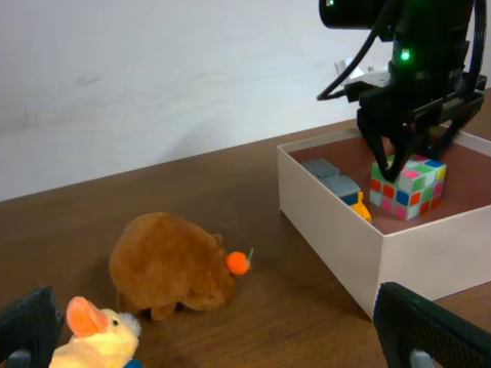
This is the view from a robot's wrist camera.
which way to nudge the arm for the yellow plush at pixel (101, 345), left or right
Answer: left
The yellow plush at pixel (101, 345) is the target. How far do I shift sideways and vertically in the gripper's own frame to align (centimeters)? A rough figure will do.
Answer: 9 to the left, then 14 down
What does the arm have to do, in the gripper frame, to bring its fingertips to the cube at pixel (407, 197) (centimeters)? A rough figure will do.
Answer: 21 to the right, then 11 down, then 26 forward
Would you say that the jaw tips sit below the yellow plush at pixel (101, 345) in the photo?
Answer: no
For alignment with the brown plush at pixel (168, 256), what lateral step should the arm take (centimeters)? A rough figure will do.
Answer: 4 to the left
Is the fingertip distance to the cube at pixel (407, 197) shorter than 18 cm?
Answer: no
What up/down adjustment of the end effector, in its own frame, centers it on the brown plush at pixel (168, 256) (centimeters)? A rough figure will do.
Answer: 11 down
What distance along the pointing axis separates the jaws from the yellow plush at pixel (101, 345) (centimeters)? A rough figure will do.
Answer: 9
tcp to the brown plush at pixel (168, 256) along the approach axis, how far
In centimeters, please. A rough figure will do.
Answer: 16
